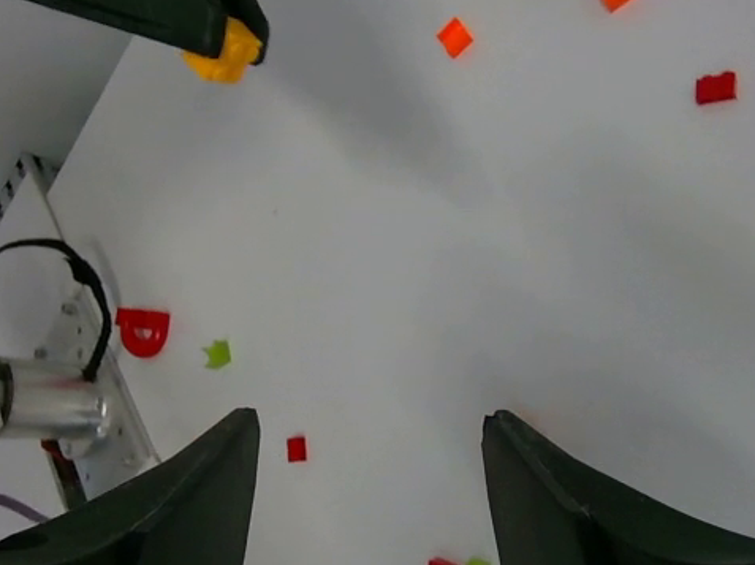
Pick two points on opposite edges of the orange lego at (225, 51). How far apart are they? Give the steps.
Physical span ≈ 1.9 cm
Edge pixels: (201, 76), (247, 30)
Span in the image = √((247 - 201)² + (76 - 30)²) = 65 px
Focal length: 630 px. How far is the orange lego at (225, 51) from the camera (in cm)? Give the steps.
Depth = focal length · physical span / span in the image = 630 · 1.9 / 65 = 18.4 cm
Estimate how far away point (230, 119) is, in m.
0.49
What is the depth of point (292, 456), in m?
0.40
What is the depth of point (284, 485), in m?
0.41
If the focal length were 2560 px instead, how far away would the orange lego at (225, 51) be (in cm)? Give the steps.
Depth = focal length · physical span / span in the image = 2560 · 1.9 / 65 = 74.8 cm
